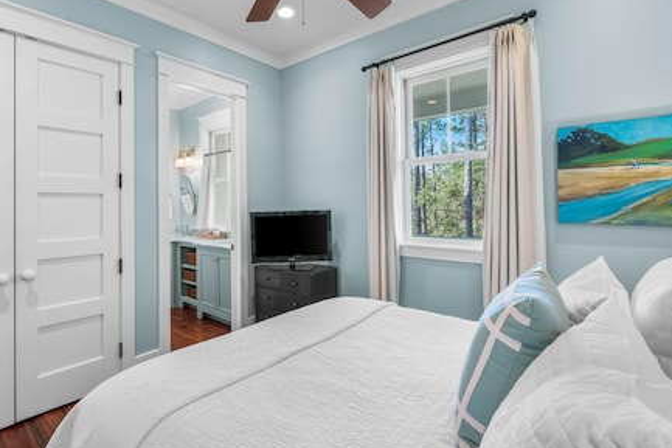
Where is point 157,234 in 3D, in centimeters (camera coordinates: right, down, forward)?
(-142, 8, 291)

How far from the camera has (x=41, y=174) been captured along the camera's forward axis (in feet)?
7.43

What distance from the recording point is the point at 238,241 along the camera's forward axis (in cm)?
369

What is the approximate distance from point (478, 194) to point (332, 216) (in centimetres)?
132

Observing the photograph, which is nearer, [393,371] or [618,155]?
[393,371]

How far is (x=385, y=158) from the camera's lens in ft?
10.3

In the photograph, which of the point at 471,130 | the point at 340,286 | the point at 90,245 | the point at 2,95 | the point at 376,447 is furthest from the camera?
the point at 340,286

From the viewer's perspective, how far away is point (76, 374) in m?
2.50

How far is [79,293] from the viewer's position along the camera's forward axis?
2484 mm

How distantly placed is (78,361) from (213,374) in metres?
1.80

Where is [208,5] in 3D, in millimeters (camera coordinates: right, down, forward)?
(-1042, -1779, 2919)

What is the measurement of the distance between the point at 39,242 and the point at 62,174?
457 millimetres

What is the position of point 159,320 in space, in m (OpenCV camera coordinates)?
(-1.41, 0.75, 2.97)

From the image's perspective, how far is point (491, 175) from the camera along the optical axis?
8.61ft

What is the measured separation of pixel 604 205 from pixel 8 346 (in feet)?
11.7

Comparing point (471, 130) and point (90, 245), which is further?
point (471, 130)

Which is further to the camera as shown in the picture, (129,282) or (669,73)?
(129,282)

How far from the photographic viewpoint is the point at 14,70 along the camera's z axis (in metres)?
2.12

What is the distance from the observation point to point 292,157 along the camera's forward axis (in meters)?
3.97

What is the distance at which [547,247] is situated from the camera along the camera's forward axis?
2500 mm

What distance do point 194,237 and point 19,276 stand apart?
2526mm

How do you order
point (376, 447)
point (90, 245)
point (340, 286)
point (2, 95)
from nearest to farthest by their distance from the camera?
point (376, 447) < point (2, 95) < point (90, 245) < point (340, 286)

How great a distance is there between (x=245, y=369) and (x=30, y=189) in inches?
75.6
